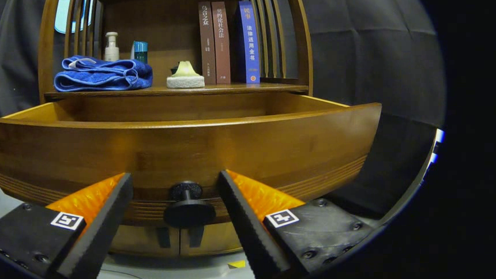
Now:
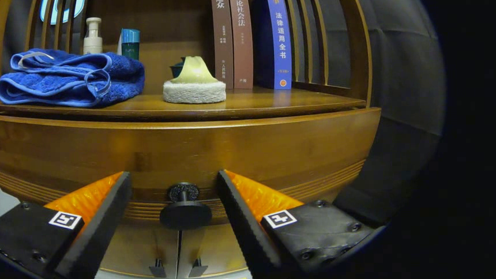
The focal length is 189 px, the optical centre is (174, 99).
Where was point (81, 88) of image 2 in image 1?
[119, 80]
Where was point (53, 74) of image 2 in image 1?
[99, 71]
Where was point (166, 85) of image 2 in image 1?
[168, 78]
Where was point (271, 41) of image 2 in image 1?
[243, 47]
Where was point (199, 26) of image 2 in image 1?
[190, 37]
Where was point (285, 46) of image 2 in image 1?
[254, 51]
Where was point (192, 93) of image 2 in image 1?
[183, 82]
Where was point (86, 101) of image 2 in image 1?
[122, 86]
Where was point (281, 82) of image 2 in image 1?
[251, 77]
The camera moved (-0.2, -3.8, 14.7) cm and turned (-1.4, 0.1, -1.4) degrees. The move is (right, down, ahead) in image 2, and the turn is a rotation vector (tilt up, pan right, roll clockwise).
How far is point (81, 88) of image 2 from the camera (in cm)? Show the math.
In image 1: (119, 80)
Lens distortion: too large to triangulate
Estimated depth: about 17.4 cm
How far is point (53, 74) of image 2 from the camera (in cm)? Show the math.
In image 1: (99, 71)
Lens distortion: too large to triangulate
Estimated depth: about 17.8 cm
